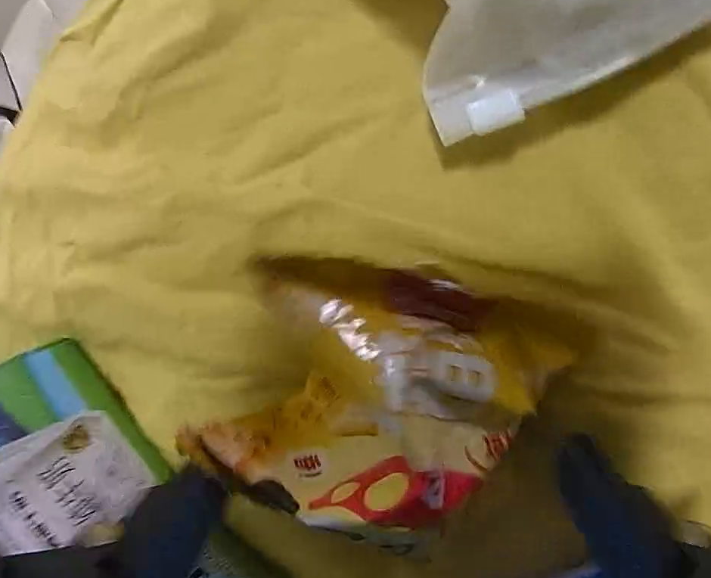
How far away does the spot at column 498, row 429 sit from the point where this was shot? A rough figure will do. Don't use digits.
Three inches.
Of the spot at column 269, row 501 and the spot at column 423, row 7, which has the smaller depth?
The spot at column 269, row 501.
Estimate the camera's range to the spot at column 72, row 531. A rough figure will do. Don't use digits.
Four inches.
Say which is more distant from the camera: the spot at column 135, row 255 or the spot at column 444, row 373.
The spot at column 135, row 255.
